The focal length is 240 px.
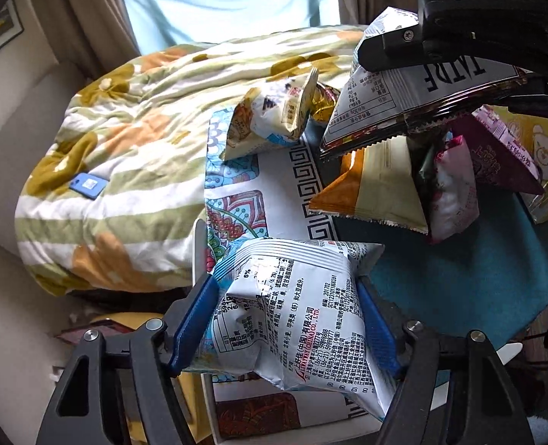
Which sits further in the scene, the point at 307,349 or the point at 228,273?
the point at 228,273

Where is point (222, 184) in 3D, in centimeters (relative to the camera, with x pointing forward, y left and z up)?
(26.6, 6.0, 4.3)

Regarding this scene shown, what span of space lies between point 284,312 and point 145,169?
2.060ft

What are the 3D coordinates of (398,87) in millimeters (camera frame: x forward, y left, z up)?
(102, -68, 75)

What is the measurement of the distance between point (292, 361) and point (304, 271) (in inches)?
1.56

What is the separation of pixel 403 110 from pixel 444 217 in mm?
127

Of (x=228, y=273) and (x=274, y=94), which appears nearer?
(x=228, y=273)

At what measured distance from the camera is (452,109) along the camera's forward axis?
84 millimetres

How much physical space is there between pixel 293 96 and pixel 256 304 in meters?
0.196

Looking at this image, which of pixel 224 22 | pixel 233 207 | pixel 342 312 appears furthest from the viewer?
pixel 224 22

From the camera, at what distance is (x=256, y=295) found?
0.093m

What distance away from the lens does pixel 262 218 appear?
238mm

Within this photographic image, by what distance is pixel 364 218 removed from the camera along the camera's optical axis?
19.2 centimetres

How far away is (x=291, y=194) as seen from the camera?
0.247 m

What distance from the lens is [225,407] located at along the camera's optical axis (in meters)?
0.137

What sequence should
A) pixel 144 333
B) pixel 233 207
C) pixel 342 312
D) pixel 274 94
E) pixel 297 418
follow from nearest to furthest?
pixel 144 333 → pixel 342 312 → pixel 297 418 → pixel 274 94 → pixel 233 207

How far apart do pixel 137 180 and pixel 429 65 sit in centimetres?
65.8

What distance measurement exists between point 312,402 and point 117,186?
67.4 cm

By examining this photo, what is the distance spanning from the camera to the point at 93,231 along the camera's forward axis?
0.508 m

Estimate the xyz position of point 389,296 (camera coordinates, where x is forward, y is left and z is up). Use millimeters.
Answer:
(181, -99, -65)

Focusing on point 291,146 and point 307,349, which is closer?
point 307,349

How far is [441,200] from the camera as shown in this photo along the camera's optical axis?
0.179 m

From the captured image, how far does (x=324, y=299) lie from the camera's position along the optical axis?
9.3cm
